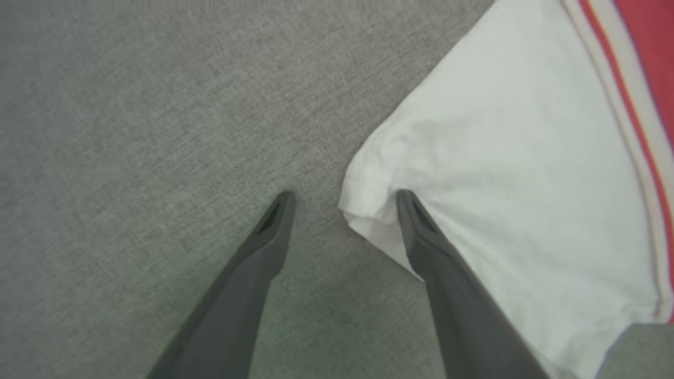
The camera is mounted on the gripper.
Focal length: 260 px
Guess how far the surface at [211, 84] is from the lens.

85mm

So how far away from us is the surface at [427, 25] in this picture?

85mm

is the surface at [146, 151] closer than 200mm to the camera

Yes

